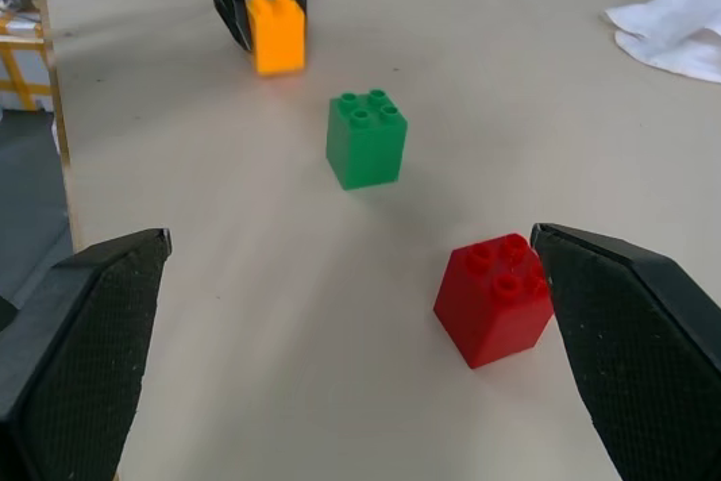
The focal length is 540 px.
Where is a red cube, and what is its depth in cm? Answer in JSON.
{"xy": [493, 299], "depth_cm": 18.4}
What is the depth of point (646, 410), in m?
0.070
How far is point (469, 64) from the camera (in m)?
0.394
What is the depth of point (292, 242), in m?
0.249
